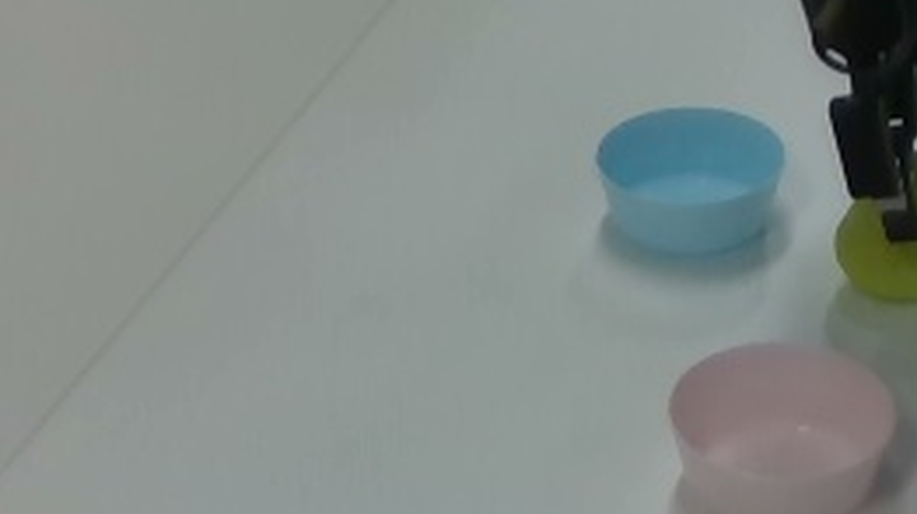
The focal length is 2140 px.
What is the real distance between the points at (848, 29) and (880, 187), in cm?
8.6
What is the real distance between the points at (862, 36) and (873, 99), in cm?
3.7
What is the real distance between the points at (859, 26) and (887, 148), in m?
0.07
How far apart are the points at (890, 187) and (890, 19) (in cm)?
8.9
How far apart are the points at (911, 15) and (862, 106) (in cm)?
5.5
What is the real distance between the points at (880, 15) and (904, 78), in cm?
4.8
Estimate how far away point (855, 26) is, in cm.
113.1
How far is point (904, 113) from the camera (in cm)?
115.8
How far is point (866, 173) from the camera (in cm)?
116.9
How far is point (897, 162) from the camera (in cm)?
115.9
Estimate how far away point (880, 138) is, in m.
1.13
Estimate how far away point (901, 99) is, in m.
1.16
